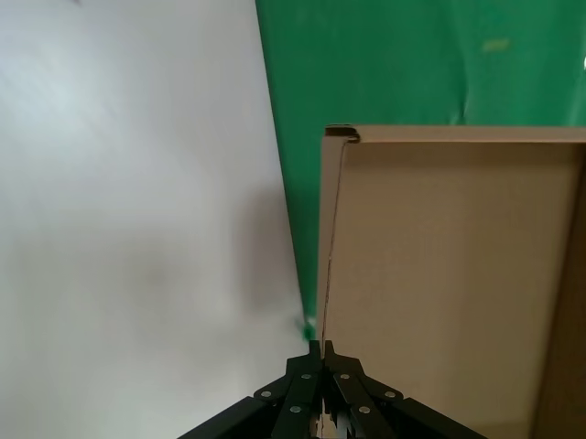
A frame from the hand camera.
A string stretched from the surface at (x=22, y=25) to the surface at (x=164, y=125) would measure 0.110 m.
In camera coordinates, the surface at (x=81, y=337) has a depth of 0.283 m.
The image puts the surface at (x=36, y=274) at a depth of 0.265 m.
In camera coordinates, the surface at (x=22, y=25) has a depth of 0.245 m.
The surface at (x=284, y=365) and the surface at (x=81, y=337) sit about 0.192 m from each other.
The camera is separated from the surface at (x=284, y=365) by 0.373 m.
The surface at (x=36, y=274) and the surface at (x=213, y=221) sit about 0.139 m from each other.
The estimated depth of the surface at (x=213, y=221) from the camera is 0.321 m.
